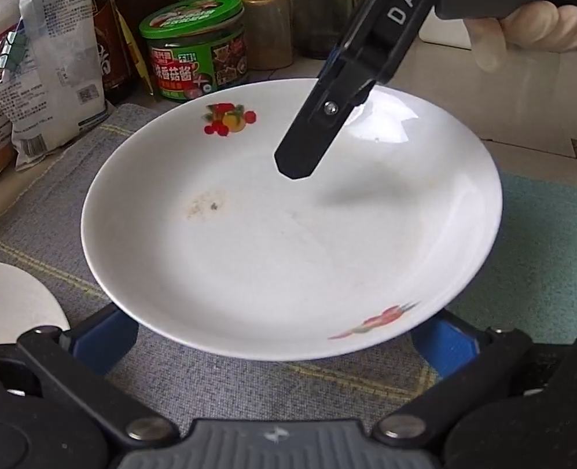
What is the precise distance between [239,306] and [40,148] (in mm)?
285

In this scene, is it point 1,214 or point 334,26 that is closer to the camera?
point 1,214

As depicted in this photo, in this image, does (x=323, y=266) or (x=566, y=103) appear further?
(x=566, y=103)

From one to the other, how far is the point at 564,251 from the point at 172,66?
344 millimetres

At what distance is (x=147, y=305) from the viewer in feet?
0.439

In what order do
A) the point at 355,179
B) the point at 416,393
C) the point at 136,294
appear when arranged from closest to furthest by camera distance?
1. the point at 136,294
2. the point at 416,393
3. the point at 355,179

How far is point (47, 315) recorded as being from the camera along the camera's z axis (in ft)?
0.613

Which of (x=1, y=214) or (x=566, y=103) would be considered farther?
(x=566, y=103)

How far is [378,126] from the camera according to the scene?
211 mm

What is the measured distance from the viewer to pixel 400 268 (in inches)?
6.45

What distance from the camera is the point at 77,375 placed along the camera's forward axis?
0.078 metres

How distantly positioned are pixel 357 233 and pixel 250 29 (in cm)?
30.3

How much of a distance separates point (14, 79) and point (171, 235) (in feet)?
0.807

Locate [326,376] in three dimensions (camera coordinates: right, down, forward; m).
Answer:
(0.017, 0.064, 0.189)

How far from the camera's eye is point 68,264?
0.247 m

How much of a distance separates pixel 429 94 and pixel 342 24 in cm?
12.7

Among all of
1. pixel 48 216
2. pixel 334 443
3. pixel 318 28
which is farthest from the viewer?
pixel 318 28

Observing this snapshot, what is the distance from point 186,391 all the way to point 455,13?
0.213 meters

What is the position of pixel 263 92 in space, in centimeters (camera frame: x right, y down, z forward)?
(-1.4, -7.7, 22.9)

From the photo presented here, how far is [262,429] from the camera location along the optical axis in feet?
0.206

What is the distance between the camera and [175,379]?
7.53 inches

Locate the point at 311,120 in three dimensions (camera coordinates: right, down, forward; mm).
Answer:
(9, -43, 162)

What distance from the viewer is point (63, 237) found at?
26.5 cm
